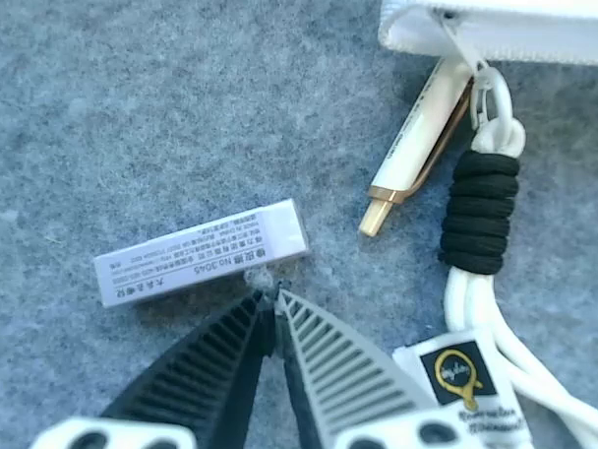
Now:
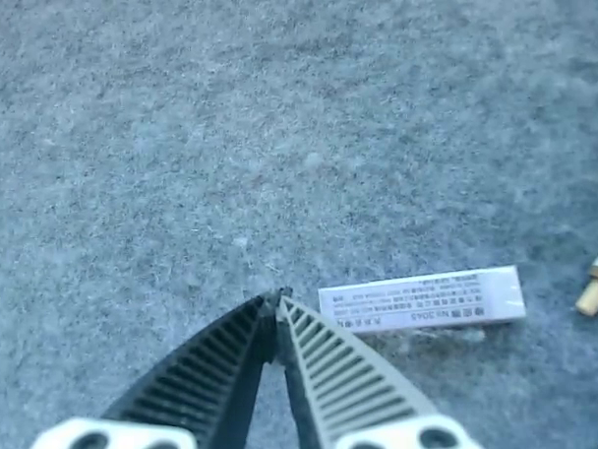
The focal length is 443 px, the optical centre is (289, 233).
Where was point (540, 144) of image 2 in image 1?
[317, 62]
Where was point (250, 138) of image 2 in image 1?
[2, 88]
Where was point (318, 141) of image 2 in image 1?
[83, 84]
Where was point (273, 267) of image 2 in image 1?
[54, 239]
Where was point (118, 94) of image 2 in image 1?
out of view
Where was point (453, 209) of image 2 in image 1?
[238, 145]
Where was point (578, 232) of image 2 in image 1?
[358, 153]
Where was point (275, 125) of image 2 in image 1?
[31, 69]
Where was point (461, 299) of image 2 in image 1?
[242, 243]
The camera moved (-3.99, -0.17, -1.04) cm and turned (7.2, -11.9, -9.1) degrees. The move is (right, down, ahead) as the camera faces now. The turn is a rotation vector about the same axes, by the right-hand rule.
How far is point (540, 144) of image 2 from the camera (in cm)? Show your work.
Match in image 1: (317, 62)
Lens distortion: small
Without the rotation = (317, 62) rotated by (-7.2, 11.9, 9.1) degrees = (432, 132)
Shift in x = 432 - 540 = -108 px
Pixels from centre = 432 - 289 = 143 px
Depth = (focal length * move right - pixels from centre * move ahead) / shift = (443 * (-3.99) - 143 * (-1.04)) / (-108) = (-1767.57 - (-148.72)) / (-108) = -1618.85 / (-108) = 15.0 cm
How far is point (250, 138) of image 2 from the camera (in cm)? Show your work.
Match in image 1: (2, 88)
Lens distortion: small
Without the rotation = (2, 88) rotated by (-7.2, 11.9, 9.1) degrees = (144, 127)
Shift in x = 144 - 250 = -106 px
Pixels from centre = 144 - 289 = -145 px
Depth = (focal length * move right - pixels from centre * move ahead) / shift = (443 * (-3.99) - (-145) * (-1.04)) / (-106) = (-1767.57 - 150.8) / (-106) = -1918.37 / (-106) = 18.1 cm
